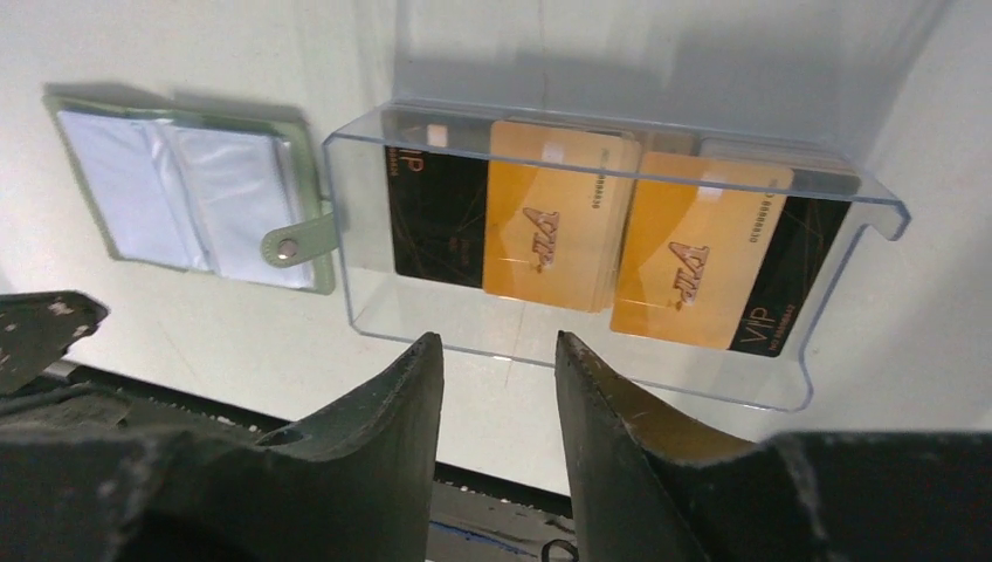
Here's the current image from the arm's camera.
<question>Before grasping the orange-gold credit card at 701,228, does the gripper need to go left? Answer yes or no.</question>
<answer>no</answer>
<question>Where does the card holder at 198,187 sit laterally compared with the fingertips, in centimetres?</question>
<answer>16.4 centimetres left</answer>
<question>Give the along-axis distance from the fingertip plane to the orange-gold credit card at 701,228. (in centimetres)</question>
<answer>6.2 centimetres</answer>
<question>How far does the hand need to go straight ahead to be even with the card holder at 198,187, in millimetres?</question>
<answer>131 millimetres</answer>
